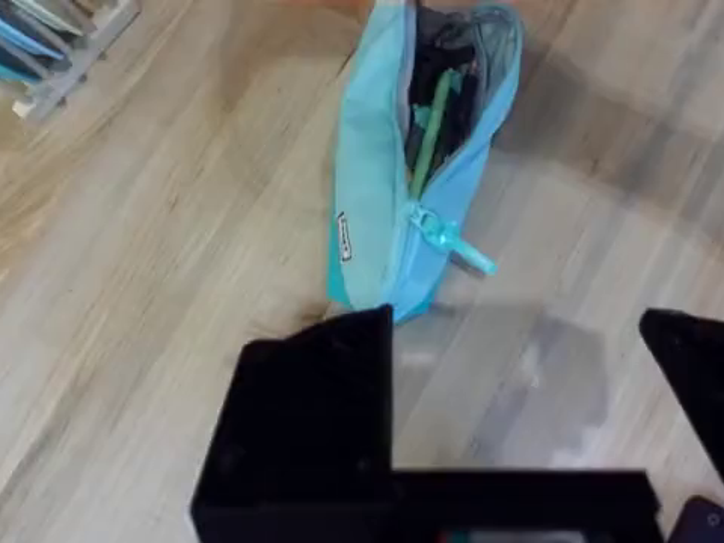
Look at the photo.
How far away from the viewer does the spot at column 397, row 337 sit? 40.5 cm.
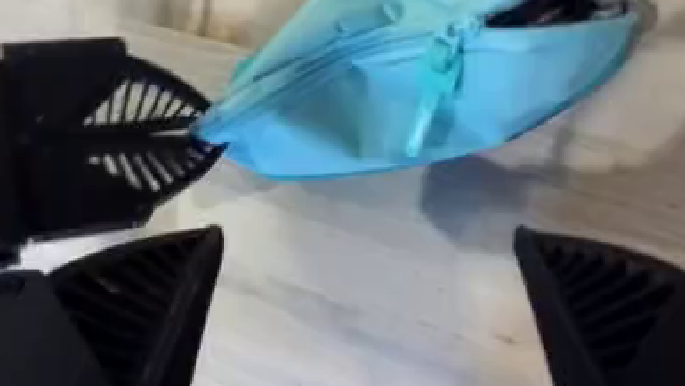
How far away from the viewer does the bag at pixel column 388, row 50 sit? 28.2 cm.
